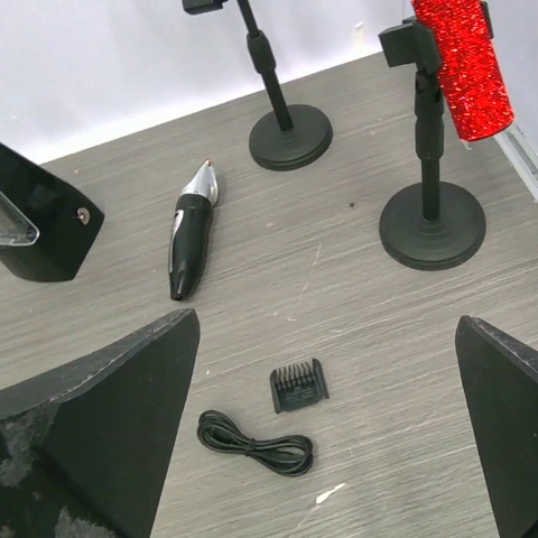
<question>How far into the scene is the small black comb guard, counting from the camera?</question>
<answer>44.2 centimetres</answer>
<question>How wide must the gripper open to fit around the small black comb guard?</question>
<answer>4.9 centimetres</answer>
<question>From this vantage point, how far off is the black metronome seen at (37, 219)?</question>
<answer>52.8 centimetres</answer>
